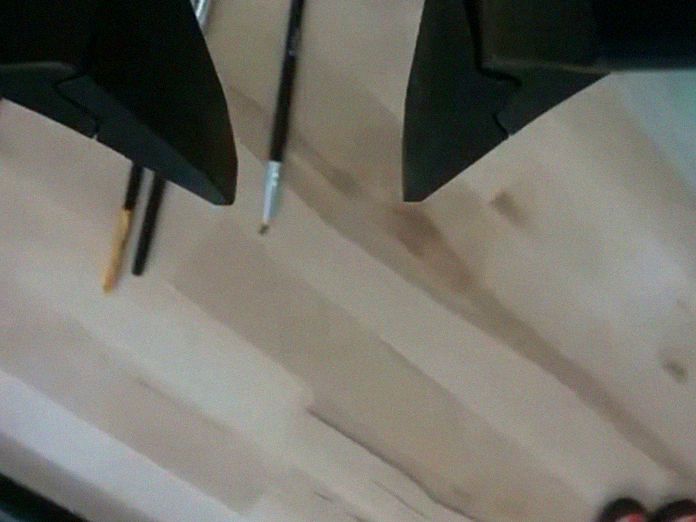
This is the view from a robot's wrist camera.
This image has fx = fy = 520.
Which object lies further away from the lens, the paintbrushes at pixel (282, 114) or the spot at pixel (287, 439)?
spot at pixel (287, 439)
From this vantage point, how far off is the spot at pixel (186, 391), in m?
0.273
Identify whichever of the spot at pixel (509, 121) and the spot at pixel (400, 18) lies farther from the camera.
spot at pixel (400, 18)
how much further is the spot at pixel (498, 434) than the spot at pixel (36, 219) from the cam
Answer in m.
0.053
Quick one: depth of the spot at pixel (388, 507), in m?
0.303
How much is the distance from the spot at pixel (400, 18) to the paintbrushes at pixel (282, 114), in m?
0.068
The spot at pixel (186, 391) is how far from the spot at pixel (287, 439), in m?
0.060
